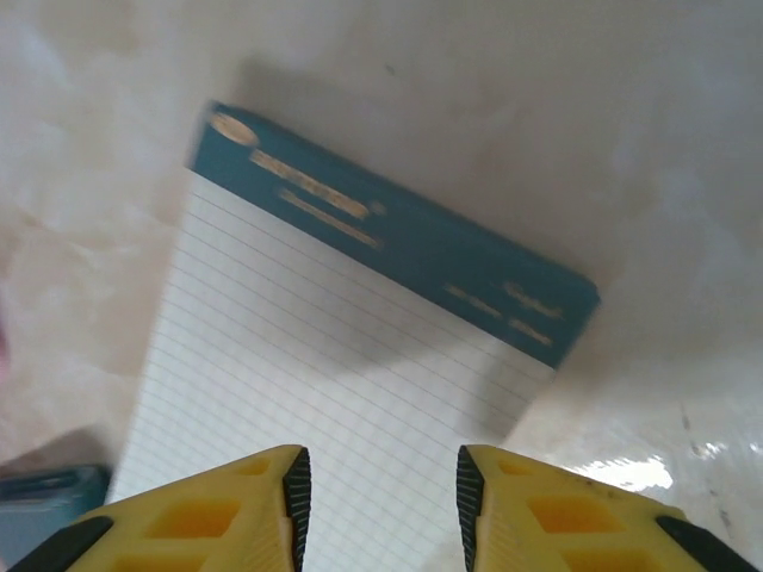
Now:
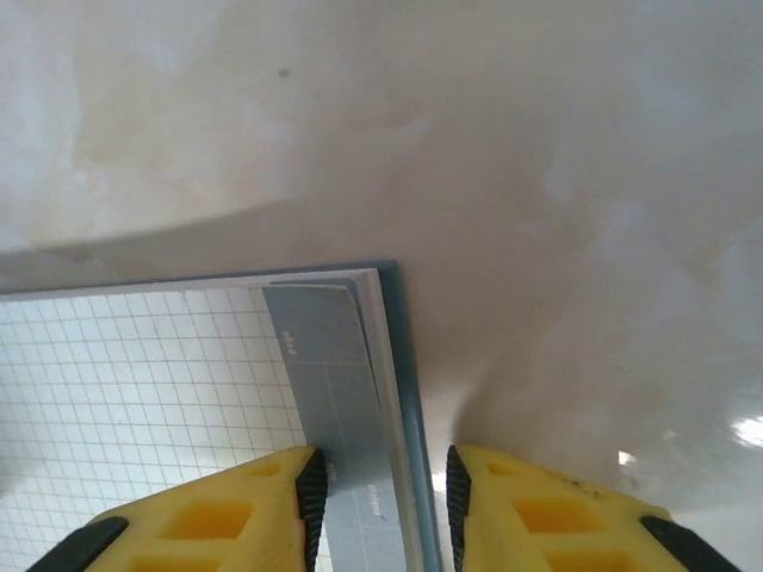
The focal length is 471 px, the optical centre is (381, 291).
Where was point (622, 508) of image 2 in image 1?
on the gripper
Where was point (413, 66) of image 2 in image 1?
[499, 63]
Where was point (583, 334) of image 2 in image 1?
[640, 289]
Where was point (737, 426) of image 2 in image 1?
out of view
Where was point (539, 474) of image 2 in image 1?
on the gripper
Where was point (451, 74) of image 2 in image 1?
[531, 70]
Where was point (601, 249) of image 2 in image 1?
[657, 215]
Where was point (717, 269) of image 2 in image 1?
[760, 231]
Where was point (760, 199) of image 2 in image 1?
out of view
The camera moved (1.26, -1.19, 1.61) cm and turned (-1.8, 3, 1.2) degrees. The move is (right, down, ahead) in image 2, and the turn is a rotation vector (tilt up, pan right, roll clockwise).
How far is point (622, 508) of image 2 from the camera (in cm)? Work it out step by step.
Same point in image 1: it moves with the camera, so can't triangulate
Depth by eye ≈ 6.5 cm
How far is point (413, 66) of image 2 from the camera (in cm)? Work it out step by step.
Same point in image 1: (499, 63)
Lens distortion: small
With the camera's turn undone = (499, 63) rotated by (1.8, -3, -1.2) degrees = (470, 45)
Shift in x = 470 - 413 = 57 px
Pixels from centre = 470 - 381 = 89 px
Depth = (focal length · move right - pixels from centre · move ahead) / shift = (471 · 1.26 - 89 · 1.61) / 57 = (593.46 - 143.29) / 57 = 450.17 / 57 = 7.9 cm
